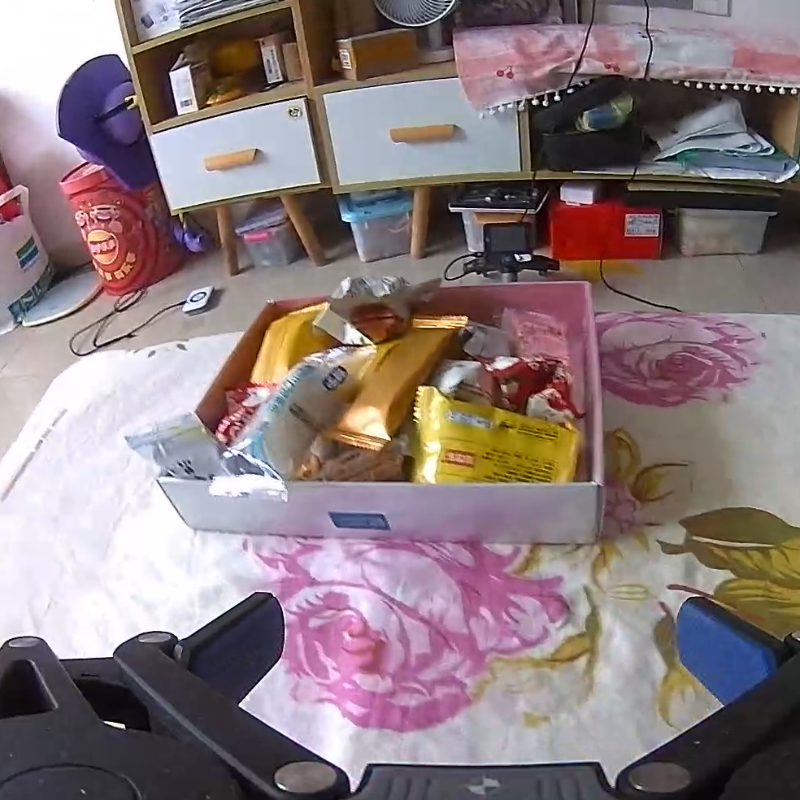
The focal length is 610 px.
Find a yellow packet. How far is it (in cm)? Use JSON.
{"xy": [463, 441], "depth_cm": 31.2}
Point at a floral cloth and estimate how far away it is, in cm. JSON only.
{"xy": [775, 466], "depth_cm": 34.9}
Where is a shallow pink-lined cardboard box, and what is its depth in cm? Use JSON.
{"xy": [314, 510], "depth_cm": 31.8}
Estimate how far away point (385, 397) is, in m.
0.331
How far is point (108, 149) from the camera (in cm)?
103.8
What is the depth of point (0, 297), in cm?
125.3
